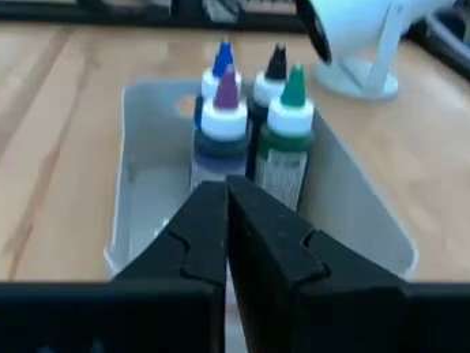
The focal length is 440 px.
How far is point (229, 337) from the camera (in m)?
0.23
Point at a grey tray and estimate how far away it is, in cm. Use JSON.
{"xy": [345, 207], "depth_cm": 25.6}
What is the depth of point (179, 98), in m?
0.34
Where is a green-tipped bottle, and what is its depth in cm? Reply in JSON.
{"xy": [286, 138], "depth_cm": 27.0}
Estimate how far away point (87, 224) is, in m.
0.31
